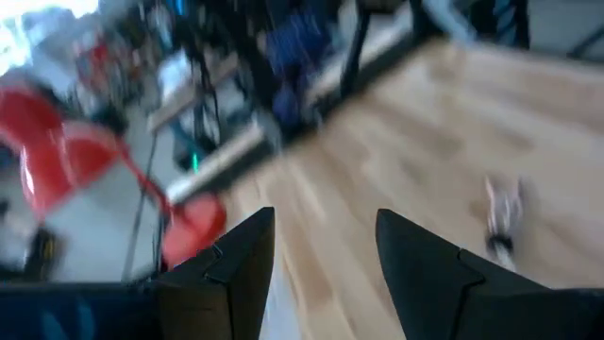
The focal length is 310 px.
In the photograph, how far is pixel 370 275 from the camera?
1.221 ft

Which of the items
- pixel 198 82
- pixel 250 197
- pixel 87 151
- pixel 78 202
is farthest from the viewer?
pixel 78 202

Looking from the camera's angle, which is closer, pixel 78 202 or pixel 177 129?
pixel 177 129

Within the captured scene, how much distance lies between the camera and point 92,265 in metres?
2.913

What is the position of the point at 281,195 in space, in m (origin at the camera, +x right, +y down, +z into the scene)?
(-0.043, 0.041, 0.582)

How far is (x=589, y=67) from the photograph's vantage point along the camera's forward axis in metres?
0.414

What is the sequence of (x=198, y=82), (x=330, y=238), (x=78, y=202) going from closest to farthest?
(x=330, y=238), (x=198, y=82), (x=78, y=202)

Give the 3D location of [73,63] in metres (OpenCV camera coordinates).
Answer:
(-3.353, -1.588, 4.381)

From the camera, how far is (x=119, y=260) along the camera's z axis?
272.5 centimetres

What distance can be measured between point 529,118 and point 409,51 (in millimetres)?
360

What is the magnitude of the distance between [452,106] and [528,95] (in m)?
0.104

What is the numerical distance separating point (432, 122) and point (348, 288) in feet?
0.994

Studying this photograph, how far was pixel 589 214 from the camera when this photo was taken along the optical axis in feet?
0.969

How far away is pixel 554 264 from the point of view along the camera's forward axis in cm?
28.2

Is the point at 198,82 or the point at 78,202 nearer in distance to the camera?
the point at 198,82

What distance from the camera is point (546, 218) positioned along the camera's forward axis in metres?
0.313

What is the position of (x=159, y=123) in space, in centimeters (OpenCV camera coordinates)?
(-79.6, -27.6, 167.8)

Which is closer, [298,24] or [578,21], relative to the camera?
[298,24]

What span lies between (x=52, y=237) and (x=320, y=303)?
4.567m

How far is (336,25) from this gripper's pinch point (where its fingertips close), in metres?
0.193

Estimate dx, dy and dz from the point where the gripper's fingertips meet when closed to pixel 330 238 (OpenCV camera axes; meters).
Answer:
(0.028, 0.076, 0.335)

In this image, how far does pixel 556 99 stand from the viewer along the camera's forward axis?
15.96 inches

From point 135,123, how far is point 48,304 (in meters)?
5.955

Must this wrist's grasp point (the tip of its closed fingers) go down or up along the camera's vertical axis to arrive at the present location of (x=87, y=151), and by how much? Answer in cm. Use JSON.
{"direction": "up", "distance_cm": 4.3}

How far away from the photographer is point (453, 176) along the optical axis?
40.9 centimetres

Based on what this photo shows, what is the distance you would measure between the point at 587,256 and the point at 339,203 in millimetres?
294

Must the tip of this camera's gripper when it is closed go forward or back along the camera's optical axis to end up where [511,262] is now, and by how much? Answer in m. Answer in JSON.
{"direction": "forward", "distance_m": 0.192}
